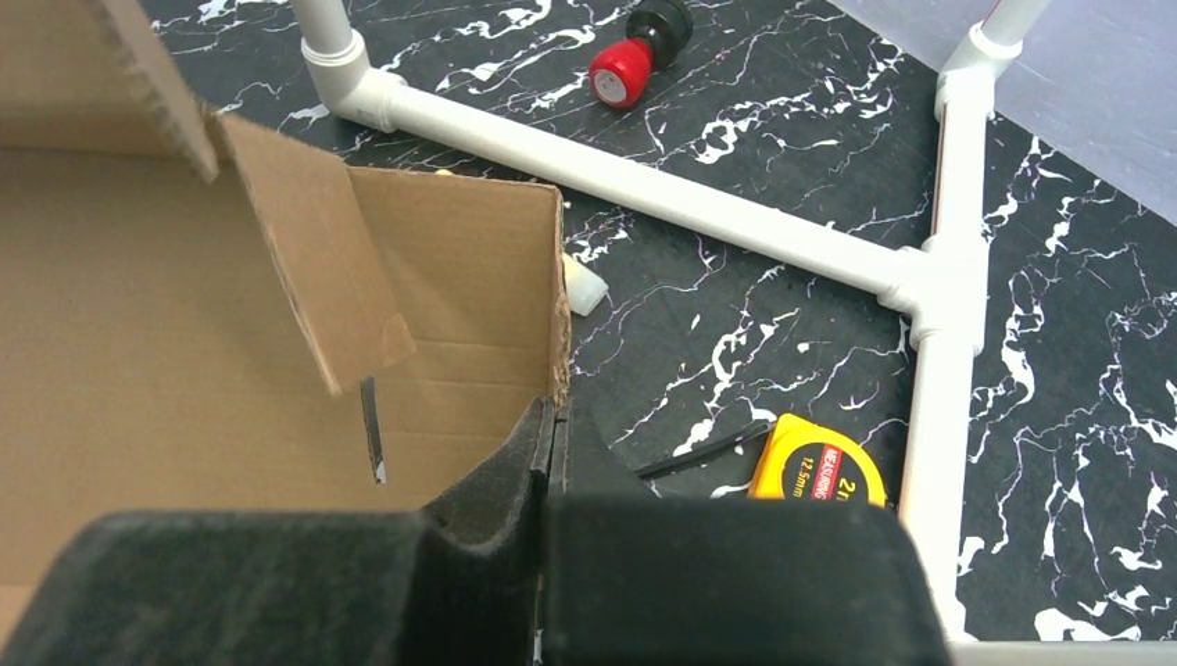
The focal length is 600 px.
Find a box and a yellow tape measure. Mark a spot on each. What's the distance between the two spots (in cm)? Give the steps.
Box: at (174, 410), depth ≈ 18.7 cm
Yellow tape measure: at (815, 465), depth ≈ 27.4 cm
Difference in the image plane ≈ 23.6 cm
Depth difference = 27.4 - 18.7 = 8.7 cm
Distance = √(difference in the image plane² + depth difference²) = √(23.6² + 8.7²) = 25.2 cm
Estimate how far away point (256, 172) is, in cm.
11.7
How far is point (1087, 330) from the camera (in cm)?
34.4
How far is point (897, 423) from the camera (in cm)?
30.9
